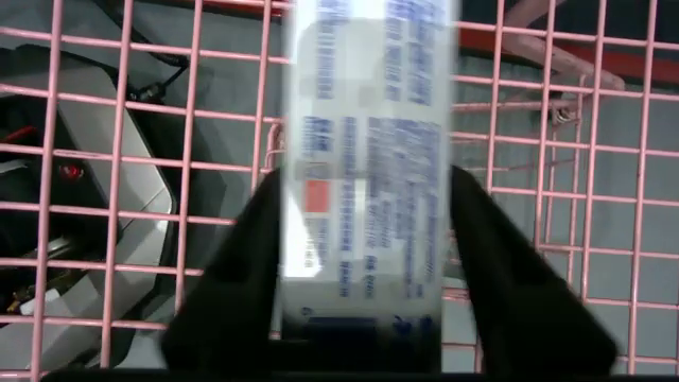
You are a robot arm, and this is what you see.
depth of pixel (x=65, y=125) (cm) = 54.6
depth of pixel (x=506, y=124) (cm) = 74.7
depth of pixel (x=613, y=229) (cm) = 75.1
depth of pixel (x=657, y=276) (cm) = 74.9
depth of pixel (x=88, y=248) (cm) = 58.3
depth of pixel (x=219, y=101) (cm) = 76.4
